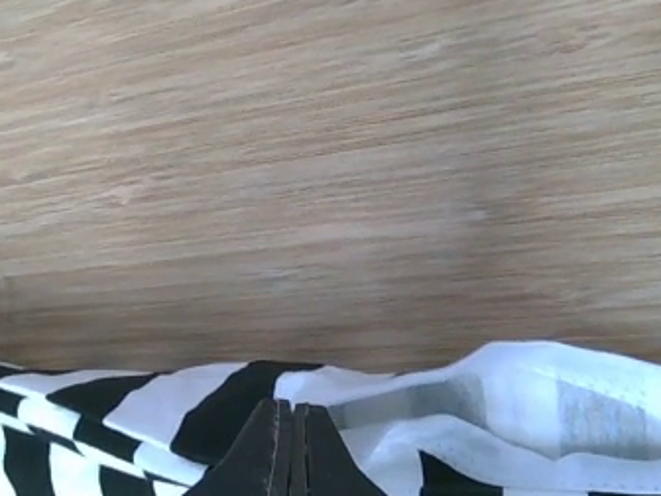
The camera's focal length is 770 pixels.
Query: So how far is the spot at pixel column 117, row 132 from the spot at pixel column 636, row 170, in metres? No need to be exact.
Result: 0.14 metres
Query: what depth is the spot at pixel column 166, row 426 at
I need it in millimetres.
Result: 186 millimetres
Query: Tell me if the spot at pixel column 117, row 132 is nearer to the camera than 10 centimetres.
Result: no
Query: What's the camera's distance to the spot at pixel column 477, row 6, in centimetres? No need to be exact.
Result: 19 centimetres
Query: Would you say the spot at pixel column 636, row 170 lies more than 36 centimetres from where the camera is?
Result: no
